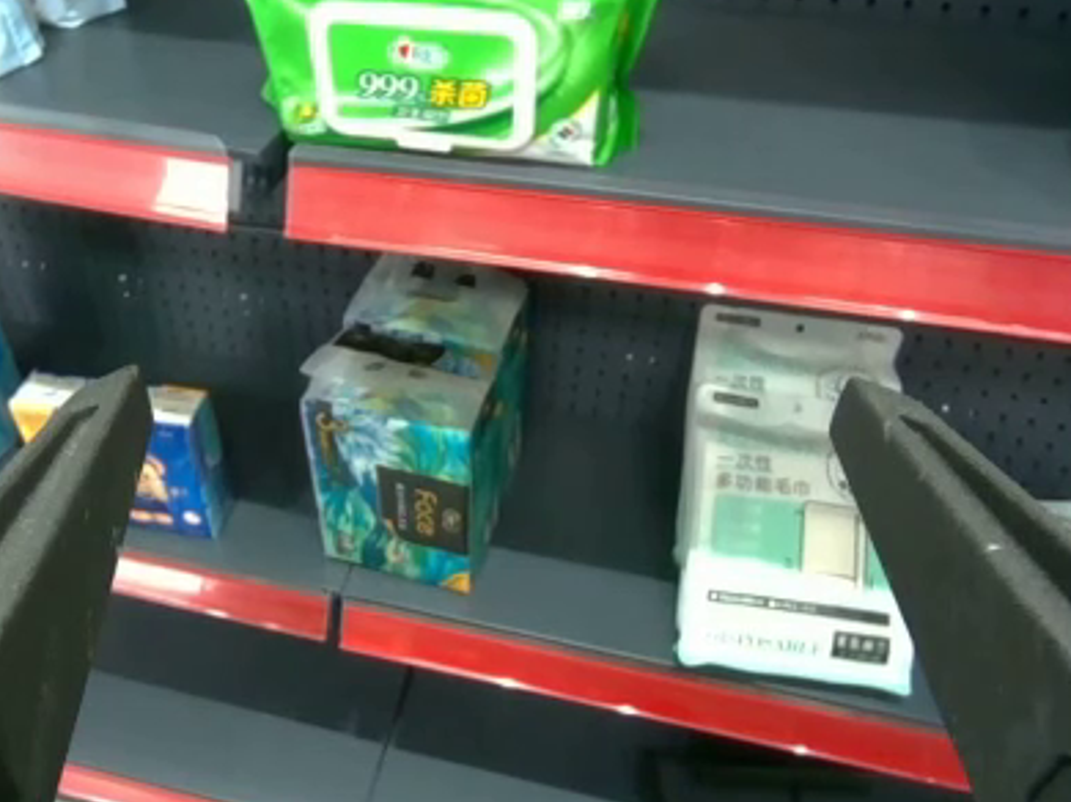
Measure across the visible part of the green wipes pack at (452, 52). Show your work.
True size ≈ 19.0 cm
Edges: (262, 52), (638, 52)
Apparent size = 638 − 262 = 376 px
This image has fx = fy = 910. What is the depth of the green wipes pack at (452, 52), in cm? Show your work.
Depth = focal length × true size / apparent size = 910 × 19.0 / 376 = 46.0 cm
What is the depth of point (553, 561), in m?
0.77
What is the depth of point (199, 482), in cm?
73.0
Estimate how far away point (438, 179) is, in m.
0.47
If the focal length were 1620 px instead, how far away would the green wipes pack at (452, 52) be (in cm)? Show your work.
Depth = focal length × true size / apparent size = 1620 × 19.0 / 376 = 81.9 cm
